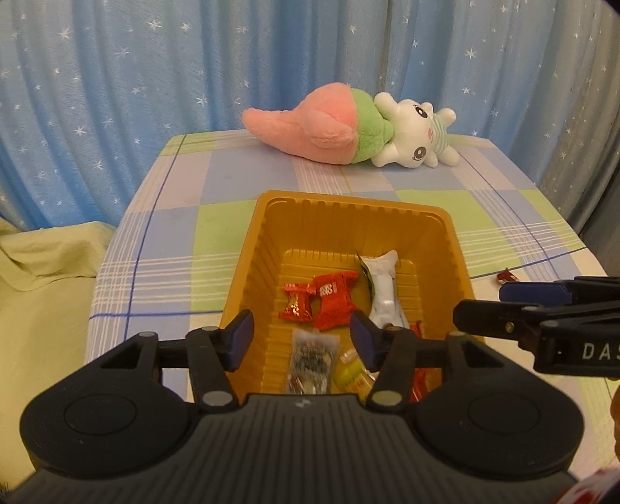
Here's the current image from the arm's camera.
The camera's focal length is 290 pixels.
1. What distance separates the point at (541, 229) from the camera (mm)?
About 384 mm.
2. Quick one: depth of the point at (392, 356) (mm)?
About 81 mm.
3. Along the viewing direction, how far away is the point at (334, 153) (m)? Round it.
About 0.43 m.
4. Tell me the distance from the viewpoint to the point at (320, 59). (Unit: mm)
About 575 mm.
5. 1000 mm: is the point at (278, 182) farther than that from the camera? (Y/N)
N.
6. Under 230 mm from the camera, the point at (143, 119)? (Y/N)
N.
